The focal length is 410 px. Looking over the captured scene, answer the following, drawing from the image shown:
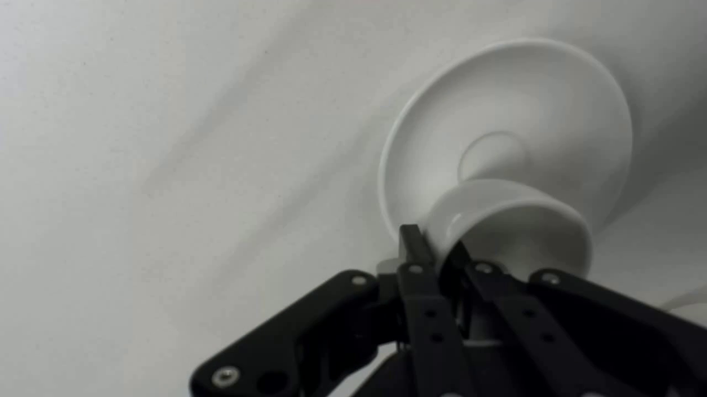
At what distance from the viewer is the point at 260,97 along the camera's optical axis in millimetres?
181

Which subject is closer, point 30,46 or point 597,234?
point 30,46

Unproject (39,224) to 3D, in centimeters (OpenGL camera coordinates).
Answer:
(-15.4, -1.2, -19.8)

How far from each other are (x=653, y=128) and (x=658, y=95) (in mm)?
17

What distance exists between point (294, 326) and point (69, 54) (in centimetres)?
15.3

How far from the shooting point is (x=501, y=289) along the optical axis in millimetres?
115

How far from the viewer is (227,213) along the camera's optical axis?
0.204 metres

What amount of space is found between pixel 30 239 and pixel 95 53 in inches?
3.99

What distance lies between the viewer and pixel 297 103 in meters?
0.184

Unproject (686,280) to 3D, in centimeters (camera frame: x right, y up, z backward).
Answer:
(20.8, -5.0, -25.5)

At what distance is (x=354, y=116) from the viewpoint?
18.9 centimetres

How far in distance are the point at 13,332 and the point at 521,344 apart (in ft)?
0.869

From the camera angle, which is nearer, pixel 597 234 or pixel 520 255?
pixel 520 255

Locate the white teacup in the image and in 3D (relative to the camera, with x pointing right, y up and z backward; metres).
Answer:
(520, 235), at (0.074, -0.016, -0.183)

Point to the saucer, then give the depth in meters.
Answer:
(513, 93), 0.185 meters

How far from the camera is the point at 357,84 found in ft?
0.601

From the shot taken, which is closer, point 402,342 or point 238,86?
point 402,342

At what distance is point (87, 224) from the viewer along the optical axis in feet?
0.654

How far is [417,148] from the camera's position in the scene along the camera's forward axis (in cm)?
19.1
